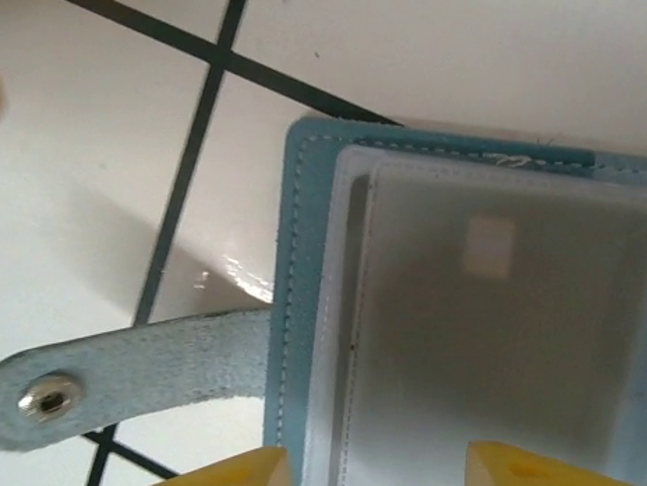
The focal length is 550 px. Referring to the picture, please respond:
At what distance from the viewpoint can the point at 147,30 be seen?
0.390ft

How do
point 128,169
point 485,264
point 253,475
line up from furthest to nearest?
point 128,169, point 485,264, point 253,475

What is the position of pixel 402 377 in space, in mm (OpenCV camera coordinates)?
(16, 27, 108)

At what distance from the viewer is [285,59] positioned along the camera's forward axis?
0.367ft

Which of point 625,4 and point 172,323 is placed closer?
point 625,4

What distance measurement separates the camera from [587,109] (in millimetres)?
98

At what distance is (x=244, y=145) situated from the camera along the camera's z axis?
0.12 meters

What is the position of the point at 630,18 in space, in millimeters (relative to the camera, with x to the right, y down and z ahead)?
(53, -39, 93)

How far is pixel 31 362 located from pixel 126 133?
52 mm

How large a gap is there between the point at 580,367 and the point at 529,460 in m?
0.03

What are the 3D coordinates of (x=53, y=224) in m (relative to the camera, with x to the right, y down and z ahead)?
(-0.063, -0.004, 0.135)

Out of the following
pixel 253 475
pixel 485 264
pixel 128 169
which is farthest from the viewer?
pixel 128 169

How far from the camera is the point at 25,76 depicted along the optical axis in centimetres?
12.9

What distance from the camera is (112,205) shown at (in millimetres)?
130

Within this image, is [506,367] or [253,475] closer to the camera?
[253,475]

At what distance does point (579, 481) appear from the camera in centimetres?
7.0

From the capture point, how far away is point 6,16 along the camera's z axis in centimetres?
12.7

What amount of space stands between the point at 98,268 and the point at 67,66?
0.04m

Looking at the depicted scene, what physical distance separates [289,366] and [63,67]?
0.268 ft

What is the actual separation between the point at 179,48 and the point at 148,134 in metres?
0.02

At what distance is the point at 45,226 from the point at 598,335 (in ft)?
0.41

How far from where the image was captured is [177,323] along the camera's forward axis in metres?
0.12
